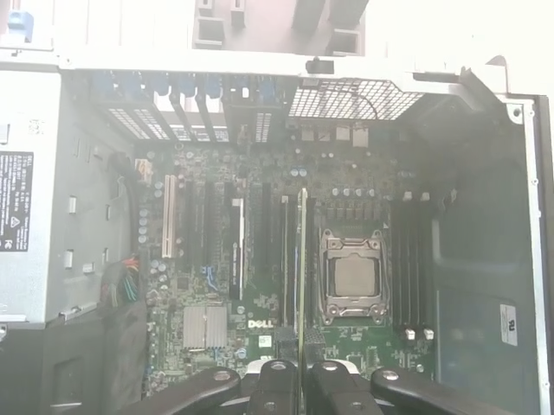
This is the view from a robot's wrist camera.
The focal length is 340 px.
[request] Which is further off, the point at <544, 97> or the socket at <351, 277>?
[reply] socket at <351, 277>
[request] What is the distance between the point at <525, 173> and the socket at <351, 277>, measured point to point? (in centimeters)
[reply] 18.6
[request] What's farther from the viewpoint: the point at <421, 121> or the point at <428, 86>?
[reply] point at <421, 121>
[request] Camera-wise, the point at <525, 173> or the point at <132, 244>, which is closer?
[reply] point at <525, 173>
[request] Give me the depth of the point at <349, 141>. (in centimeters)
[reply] 36.2
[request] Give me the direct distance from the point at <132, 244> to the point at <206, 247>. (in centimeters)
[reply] 7.6
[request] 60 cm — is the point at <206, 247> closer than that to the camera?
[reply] yes
